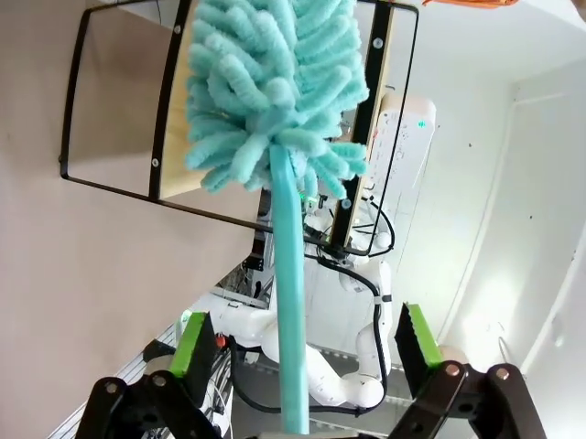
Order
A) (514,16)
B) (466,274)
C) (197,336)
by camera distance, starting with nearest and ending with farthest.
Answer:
(197,336) < (514,16) < (466,274)

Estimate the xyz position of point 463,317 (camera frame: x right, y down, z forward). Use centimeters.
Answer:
(195.4, 107.8, 338.6)

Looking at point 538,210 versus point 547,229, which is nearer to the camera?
point 547,229

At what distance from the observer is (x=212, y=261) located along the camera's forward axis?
866 mm

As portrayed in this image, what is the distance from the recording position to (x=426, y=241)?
3679mm

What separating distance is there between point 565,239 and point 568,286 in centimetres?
36.3

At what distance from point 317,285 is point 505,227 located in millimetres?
2444

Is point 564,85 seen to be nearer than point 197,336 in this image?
No

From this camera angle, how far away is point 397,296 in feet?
13.055

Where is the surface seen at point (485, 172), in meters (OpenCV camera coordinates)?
(2.114, -0.574, 3.221)

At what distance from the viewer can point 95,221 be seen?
41.6 cm

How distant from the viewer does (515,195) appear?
8.863 feet

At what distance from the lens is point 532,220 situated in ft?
7.557

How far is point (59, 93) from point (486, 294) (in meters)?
3.563

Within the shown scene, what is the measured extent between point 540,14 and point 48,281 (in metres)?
2.726

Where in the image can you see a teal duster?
(276, 82)

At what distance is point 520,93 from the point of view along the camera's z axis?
8.876ft

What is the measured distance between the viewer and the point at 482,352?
2677mm
